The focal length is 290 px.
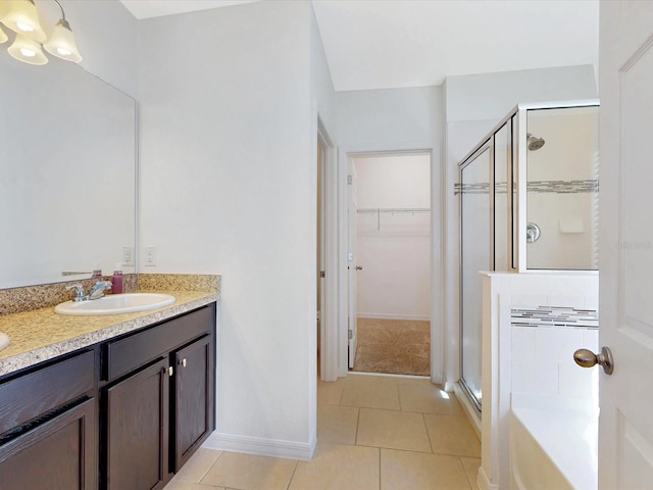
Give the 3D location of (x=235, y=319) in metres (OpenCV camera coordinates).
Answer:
(-0.53, 0.43, 1.70)

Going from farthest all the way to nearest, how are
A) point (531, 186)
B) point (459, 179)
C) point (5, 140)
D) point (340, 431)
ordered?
point (459, 179), point (340, 431), point (531, 186), point (5, 140)

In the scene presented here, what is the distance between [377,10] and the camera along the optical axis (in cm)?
180

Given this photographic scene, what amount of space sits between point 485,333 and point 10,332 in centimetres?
190

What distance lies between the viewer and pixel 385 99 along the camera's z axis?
2.61 m

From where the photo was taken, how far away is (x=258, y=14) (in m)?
1.69

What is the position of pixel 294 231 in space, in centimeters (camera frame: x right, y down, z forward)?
(-18, -8, 164)

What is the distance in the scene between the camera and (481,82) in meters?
2.41

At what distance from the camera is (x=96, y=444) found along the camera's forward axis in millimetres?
1010

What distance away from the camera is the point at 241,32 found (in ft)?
5.61

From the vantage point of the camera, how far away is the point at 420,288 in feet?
14.8

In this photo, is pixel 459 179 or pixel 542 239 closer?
pixel 542 239

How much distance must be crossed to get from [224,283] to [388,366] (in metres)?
1.90

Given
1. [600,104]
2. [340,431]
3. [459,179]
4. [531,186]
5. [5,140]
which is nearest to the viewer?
[600,104]

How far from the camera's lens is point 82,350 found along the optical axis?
3.16ft

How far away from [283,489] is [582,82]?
3.45 m

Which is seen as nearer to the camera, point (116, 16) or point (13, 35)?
point (13, 35)

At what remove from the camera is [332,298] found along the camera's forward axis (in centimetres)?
257

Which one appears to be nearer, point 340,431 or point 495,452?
point 495,452

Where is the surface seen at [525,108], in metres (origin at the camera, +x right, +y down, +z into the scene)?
(0.98, -0.67, 1.44)

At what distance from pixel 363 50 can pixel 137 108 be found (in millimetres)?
1594

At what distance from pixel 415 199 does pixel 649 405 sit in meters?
4.09

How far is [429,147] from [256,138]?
1578 millimetres
